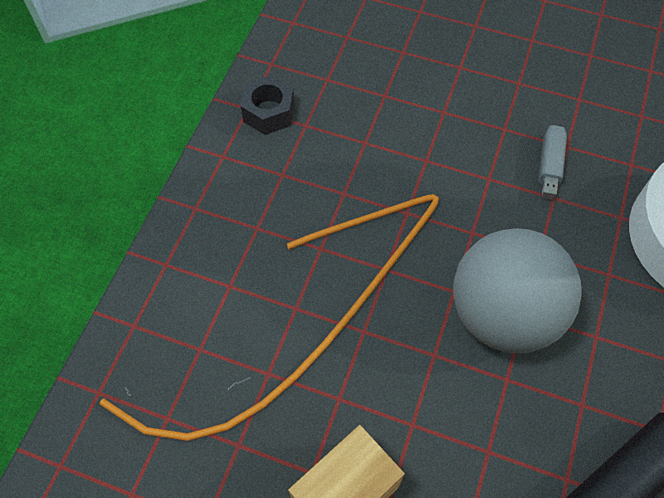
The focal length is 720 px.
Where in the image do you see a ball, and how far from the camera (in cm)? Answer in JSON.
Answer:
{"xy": [517, 290], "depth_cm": 35.5}

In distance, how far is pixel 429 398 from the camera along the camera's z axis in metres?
0.394

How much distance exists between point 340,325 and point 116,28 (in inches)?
56.28

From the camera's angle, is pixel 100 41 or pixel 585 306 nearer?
pixel 585 306

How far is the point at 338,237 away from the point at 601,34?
0.252m

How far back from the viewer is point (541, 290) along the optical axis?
0.355m

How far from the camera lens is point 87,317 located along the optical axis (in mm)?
1308

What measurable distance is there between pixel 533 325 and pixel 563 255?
0.041 metres

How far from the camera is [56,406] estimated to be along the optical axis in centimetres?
39.3

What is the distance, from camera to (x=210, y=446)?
0.383 meters

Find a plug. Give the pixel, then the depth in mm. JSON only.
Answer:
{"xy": [552, 160], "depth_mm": 452}

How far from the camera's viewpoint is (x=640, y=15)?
0.527 m

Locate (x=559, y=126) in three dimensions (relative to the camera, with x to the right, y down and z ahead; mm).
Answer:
(147, -79, 466)

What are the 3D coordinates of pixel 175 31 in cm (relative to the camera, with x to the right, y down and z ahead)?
(-35.4, -49.1, 163.1)

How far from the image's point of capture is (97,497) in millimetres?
371

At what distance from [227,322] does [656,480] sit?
23.8 cm

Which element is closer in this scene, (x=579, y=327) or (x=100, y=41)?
(x=579, y=327)

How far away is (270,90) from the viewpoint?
1.577 ft

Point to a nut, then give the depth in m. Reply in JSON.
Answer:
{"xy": [265, 94], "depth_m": 0.484}

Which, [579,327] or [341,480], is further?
[579,327]
